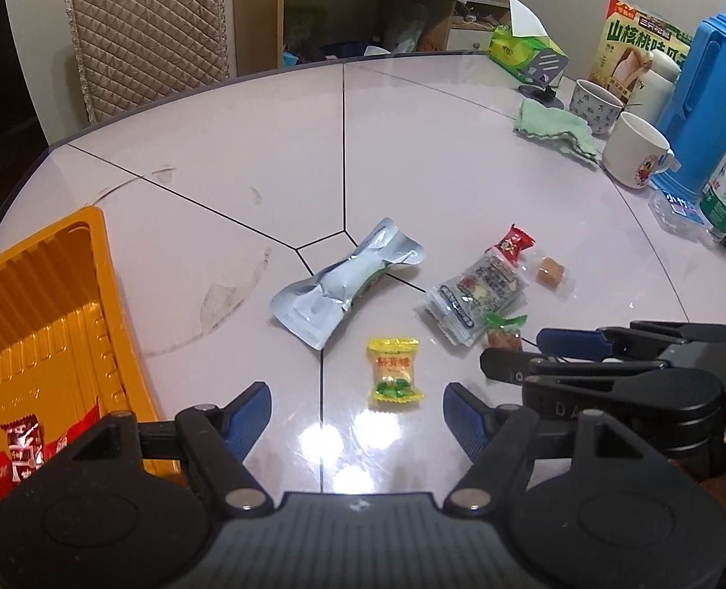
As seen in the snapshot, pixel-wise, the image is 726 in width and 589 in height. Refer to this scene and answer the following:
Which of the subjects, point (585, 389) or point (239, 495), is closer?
point (239, 495)

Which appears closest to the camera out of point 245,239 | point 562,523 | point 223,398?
point 562,523

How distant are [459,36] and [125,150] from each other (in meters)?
1.183

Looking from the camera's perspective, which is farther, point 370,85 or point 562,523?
point 370,85

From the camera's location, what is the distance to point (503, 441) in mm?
78

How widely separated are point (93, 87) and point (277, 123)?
0.783 metres

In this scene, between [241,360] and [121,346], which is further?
[241,360]

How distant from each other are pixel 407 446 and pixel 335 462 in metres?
0.045

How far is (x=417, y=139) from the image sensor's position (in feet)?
1.360

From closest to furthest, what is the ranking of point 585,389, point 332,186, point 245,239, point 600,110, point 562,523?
point 562,523
point 585,389
point 245,239
point 332,186
point 600,110

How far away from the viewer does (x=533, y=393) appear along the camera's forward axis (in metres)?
0.155

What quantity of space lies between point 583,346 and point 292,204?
25.7 cm

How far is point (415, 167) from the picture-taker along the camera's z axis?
0.380 metres

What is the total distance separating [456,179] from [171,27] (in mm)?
929

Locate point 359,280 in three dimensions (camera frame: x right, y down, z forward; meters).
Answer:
(-0.002, -0.009, 0.254)

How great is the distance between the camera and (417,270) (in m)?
0.299

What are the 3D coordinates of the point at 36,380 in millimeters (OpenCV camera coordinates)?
(-240, 64, 201)

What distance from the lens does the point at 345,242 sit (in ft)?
1.012

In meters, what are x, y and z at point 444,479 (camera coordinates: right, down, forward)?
(0.049, 0.111, 0.208)

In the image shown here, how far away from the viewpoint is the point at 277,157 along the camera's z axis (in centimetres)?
36.8

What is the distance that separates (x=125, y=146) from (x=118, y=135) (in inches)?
1.68

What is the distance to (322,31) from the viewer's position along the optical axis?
1.181 metres

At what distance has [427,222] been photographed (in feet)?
1.088
